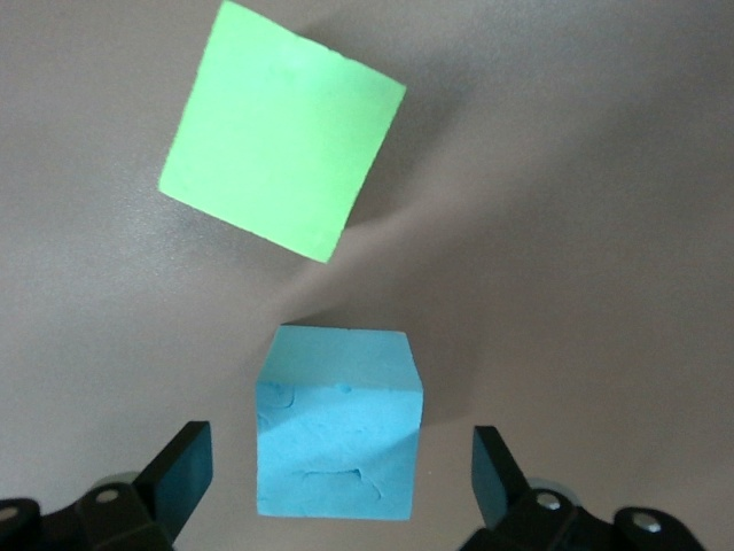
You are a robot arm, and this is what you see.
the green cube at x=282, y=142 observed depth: 0.136 m
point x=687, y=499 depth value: 0.250 m
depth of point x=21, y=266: 0.205 m
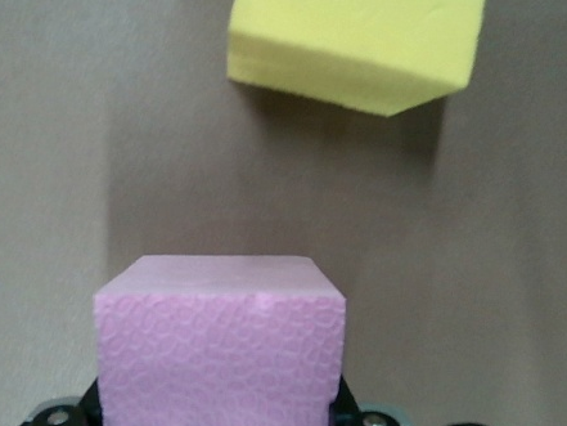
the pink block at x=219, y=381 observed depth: 0.117 m
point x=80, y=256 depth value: 0.172 m
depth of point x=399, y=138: 0.181 m
